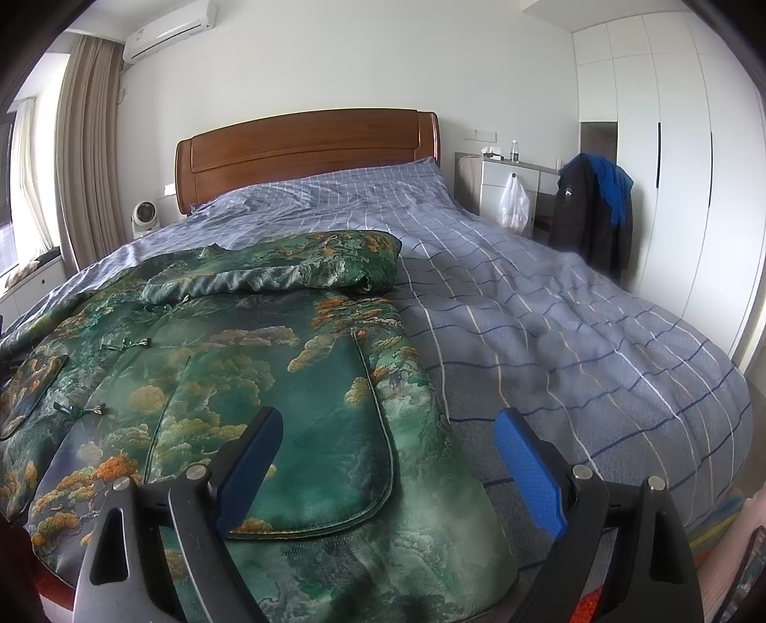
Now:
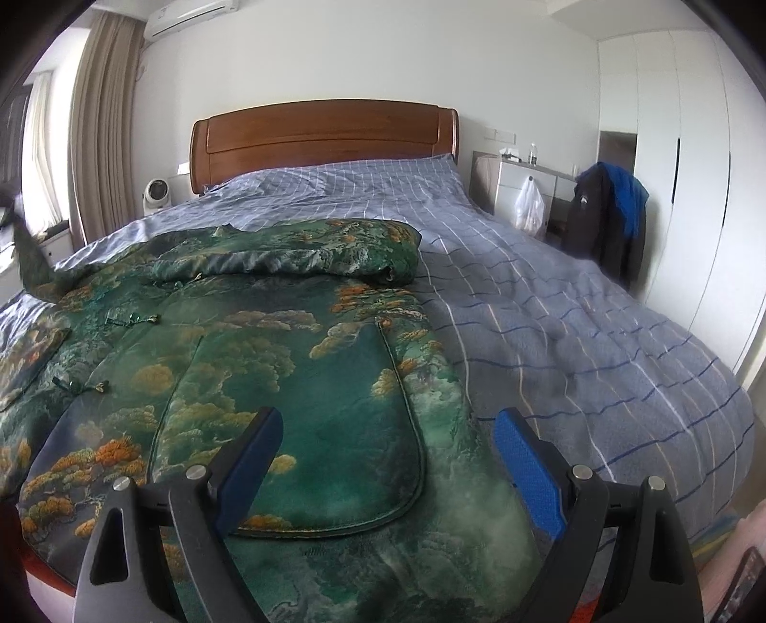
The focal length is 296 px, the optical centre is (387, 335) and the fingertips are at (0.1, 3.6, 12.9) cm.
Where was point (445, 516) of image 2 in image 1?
[415, 516]
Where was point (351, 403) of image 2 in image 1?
[326, 412]
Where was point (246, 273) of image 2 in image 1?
[231, 293]
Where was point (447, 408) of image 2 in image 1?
[416, 411]
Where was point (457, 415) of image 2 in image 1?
[426, 418]
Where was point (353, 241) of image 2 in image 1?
[330, 254]
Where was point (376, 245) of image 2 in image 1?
[353, 257]
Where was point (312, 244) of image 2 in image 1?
[292, 260]
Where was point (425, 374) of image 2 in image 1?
[397, 380]
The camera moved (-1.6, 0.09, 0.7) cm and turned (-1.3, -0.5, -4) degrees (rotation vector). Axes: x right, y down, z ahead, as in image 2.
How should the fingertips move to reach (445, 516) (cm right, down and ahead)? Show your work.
In image 1: (415, 516)
Lens distortion: too large to triangulate
Estimated depth ≈ 10.1 cm
Right of the camera ≈ 2.3 cm
Down from the camera ≈ 7.2 cm
Offset = (right, down, depth) - fingertips = (2.3, 7.2, 10.1) - (0.1, 3.6, 12.9) = (2.2, 3.6, -2.8) cm
Would closing now pinch that exact spot? no
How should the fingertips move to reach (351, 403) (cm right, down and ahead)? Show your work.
In image 1: (326, 412)
Lens distortion: small
Without the rotation = (326, 412) rotated by (1.3, 0.5, 4) degrees = (324, 400)
Disparity in x = 324 - 351 = -27 px
Pixels from centre = 324 - 387 = -63 px
Depth = (focal length * move right - pixels from centre * move ahead) / disparity = (296 * (-1.6) - (-63) * 0.7) / (-27) = (-473.6 - (-44.1)) / (-27) = -429.5 / (-27) = 15.9 cm
Right of the camera = (x - centre x) * depth / focal length = (351 - 387) * 15.9 / 296 = -1.9 cm
Down from the camera = (y - centre y) * depth / focal length = (403 - 335) * 15.9 / 296 = 3.7 cm
Offset = (right, down, depth) - fingertips = (-1.9, 3.7, 15.9) - (0.1, 3.6, 12.9) = (-2.0, 0.1, 3.0) cm
Would closing now pinch that exact spot? no
